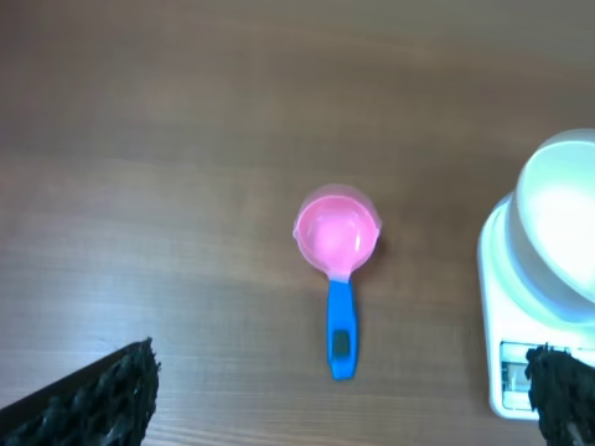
the pink scoop seen at (336, 224) how wide
Measure in centimetres. Number only. 7.8
How far is the pink scoop seen at (336, 224) from me, looking through this camera in centimetres? Number only. 39.8
